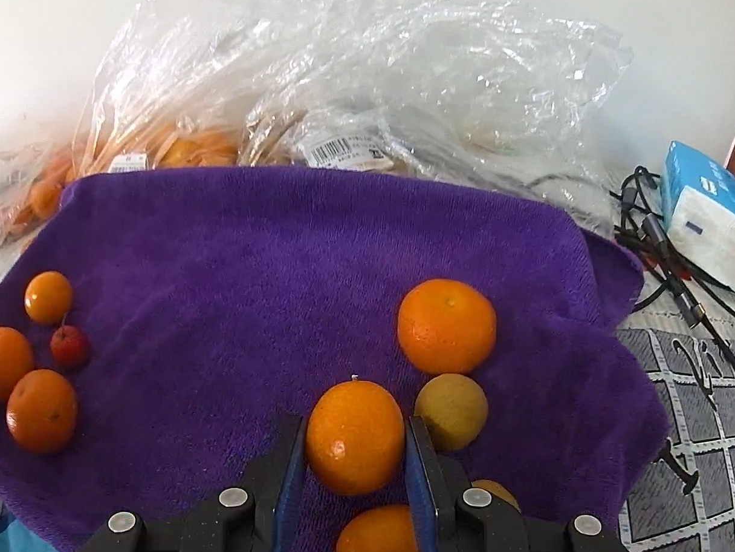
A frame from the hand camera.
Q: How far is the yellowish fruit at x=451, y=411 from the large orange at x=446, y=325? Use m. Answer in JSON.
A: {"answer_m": 0.032}
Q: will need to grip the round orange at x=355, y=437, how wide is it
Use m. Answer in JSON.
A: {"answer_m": 0.029}
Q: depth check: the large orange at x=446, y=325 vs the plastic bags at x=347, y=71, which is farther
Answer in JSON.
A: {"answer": "plastic bags"}
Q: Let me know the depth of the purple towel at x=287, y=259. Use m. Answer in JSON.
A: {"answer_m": 0.194}
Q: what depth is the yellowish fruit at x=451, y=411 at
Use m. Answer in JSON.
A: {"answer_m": 0.120}
